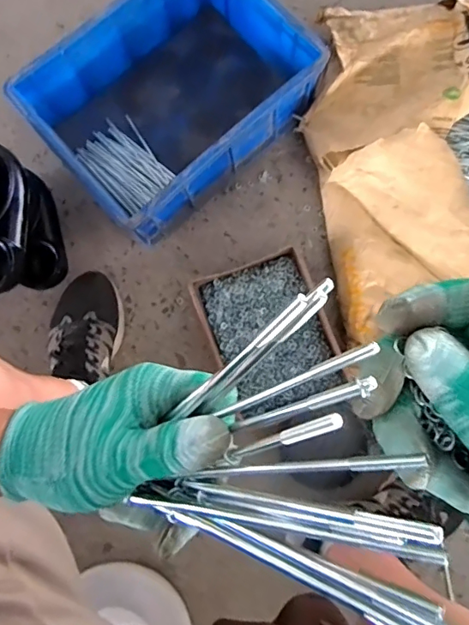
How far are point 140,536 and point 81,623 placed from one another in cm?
33.1

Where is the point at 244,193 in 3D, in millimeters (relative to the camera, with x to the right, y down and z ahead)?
(19, -206, 812)

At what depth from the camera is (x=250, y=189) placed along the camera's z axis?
2.663ft

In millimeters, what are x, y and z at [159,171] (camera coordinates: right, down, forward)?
(-124, -241, 803)

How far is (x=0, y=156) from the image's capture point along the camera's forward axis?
64.2cm

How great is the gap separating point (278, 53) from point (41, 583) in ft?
2.496

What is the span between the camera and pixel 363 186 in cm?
74.0

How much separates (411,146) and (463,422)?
0.588m

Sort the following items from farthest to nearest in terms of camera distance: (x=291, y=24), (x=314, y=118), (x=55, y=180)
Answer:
(x=55, y=180), (x=314, y=118), (x=291, y=24)

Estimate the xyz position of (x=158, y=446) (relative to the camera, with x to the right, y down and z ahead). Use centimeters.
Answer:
(-3.8, 6.6, 25.7)

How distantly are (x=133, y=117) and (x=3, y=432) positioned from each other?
678 mm

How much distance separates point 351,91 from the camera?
760 millimetres

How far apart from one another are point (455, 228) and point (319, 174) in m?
0.232

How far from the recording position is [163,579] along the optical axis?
2.504 ft

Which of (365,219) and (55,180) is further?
(55,180)

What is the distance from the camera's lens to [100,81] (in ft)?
2.626

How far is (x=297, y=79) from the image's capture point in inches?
26.95

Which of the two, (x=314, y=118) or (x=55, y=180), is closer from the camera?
(x=314, y=118)

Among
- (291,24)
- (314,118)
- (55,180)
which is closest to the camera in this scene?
(291,24)

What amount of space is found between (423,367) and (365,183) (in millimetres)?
590

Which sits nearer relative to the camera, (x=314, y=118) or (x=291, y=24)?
(x=291, y=24)

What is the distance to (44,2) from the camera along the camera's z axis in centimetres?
83.9

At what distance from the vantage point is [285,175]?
81.3 centimetres
